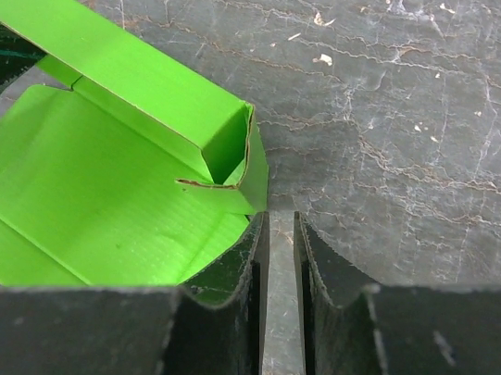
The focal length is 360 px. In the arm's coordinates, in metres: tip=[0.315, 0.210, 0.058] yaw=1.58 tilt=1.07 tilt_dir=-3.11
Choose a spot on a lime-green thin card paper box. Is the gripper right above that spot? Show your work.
Lime-green thin card paper box: at (130, 173)
Where the gripper would land: (284, 226)
Offset right in the image: about -0.085 m
Offset up in the image: about 0.031 m
Image right, in the arm's axes = (cos(yaw), sin(yaw)) = (cos(1.58), sin(1.58)) = (-0.009, 1.000)
Image up, in the arm's axes = (-sin(yaw), cos(yaw)) = (-1.000, -0.009)
Move = offset right * image right + offset up * image up = -0.085 * (-0.009, 1.000) + 0.031 * (-1.000, -0.009) = (-0.030, -0.085) m
New position = tip + move = (0.315, 0.210) + (-0.030, -0.085) = (0.285, 0.125) m
Length of the move = sqrt((-0.030)^2 + (-0.085)^2) = 0.090 m
Lined up (within 0.02 m)? 0.090 >= 0.02, so no
